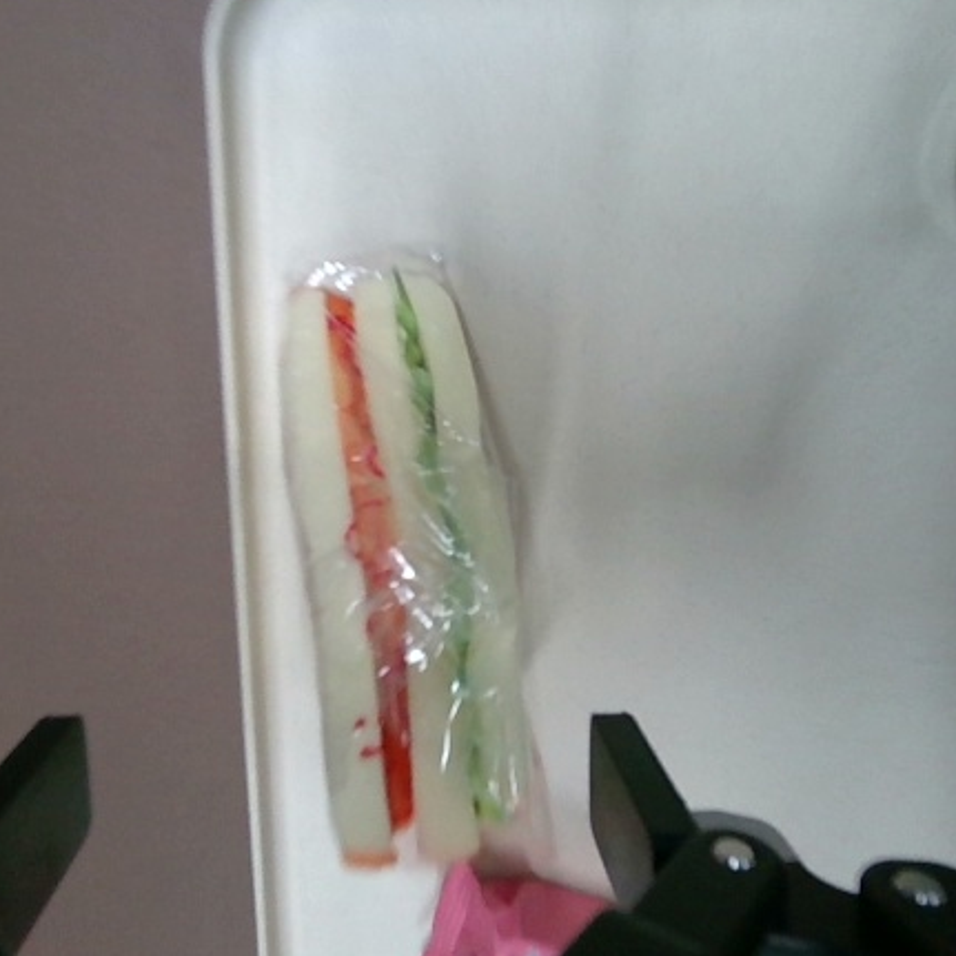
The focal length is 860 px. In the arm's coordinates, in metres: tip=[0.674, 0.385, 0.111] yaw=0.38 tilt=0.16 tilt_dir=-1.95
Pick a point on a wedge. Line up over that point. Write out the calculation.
Wedge: at (402, 564)
Where the gripper would land: (402, 541)
Offset right in the image ≈ 0.001 m
Offset up in the image ≈ -0.007 m
Image right, in the arm's axes = (cos(yaw), sin(yaw)) = (cos(0.38), sin(0.38)) = (0.929, 0.371)
Image up, in the arm's axes = (-sin(yaw), cos(yaw)) = (-0.371, 0.929)
Move = offset right * image right + offset up * image up = 0.001 * (0.929, 0.371) + (-0.007) * (-0.371, 0.929) = (0.004, -0.006) m
Target = tip + move = (0.674, 0.385) + (0.004, -0.006) = (0.678, 0.379) m
Length of the move = sqrt(0.004^2 + (-0.006)^2) = 0.007 m
Already lined up (within 0.02 m)? 0.007 < 0.02, so yes
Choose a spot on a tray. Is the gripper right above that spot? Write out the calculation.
Tray: at (746, 227)
Where the gripper would land: (402, 541)
Offset right in the image ≈ 0.097 m
Offset up in the image ≈ 0.083 m
Image right, in the arm's axes = (cos(yaw), sin(yaw)) = (cos(0.38), sin(0.38)) = (0.929, 0.371)
Image up, in the arm's axes = (-sin(yaw), cos(yaw)) = (-0.371, 0.929)
Move = offset right * image right + offset up * image up = 0.097 * (0.929, 0.371) + 0.083 * (-0.371, 0.929) = (0.059, 0.113) m
Target = tip + move = (0.674, 0.385) + (0.059, 0.113) = (0.733, 0.498) m
Length of the move = sqrt(0.059^2 + 0.113^2) = 0.127 m
Lined up (within 0.02 m)? 0.127 >= 0.02, so no
